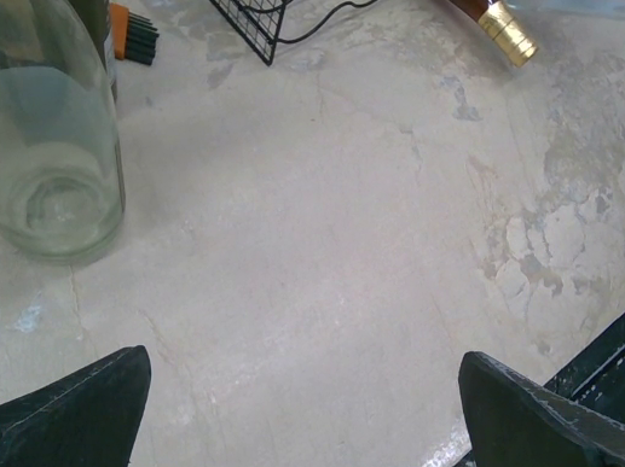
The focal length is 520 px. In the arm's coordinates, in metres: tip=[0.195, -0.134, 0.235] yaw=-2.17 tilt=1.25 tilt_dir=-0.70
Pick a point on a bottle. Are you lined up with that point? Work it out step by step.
Bottle: pixel (25, 132)
Where the gripper would land if it went straight down: (222, 433)
Error right in the image ≈ -0.110 m
Error up in the image ≈ 0.111 m
Image right, in the arm's axes = (cos(yaw), sin(yaw)) = (cos(-2.17), sin(-2.17)) = (-0.564, -0.826)
Image up, in the arm's axes = (-sin(yaw), cos(yaw)) = (0.826, -0.564)
Move = error right × image right + error up × image up = -0.110 × (-0.564, -0.826) + 0.111 × (0.826, -0.564) = (0.154, 0.028) m
Goal = tip + move = (0.195, -0.134) + (0.154, 0.028) = (0.349, -0.106) m
Length of the move = √(0.154² + 0.028²) = 0.157 m
Lined up (within 0.02 m)? 0.157 ≥ 0.02, so no
